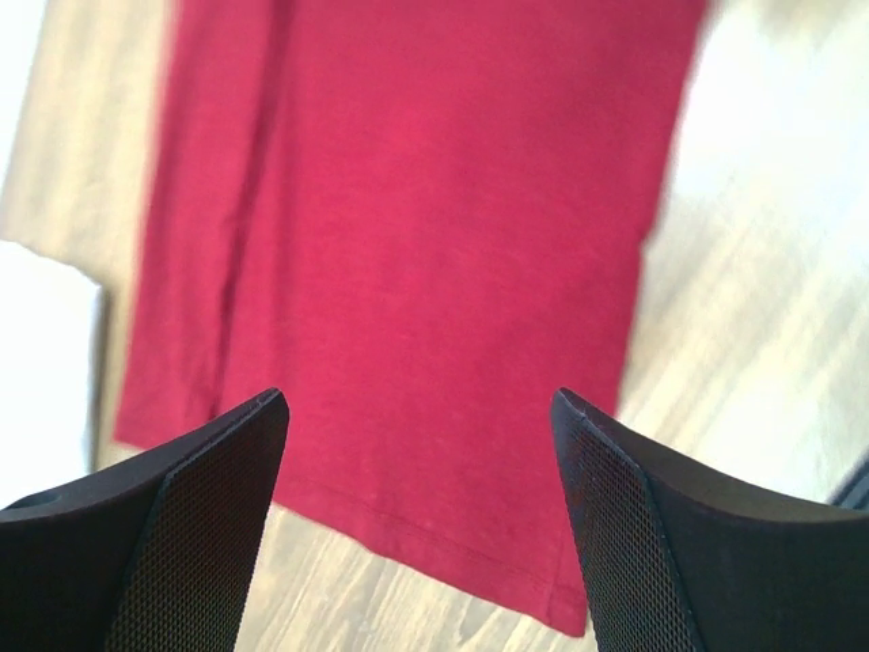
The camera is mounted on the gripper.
* **fingertip distance (the red cloth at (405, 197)) (centimeters):** 20.6
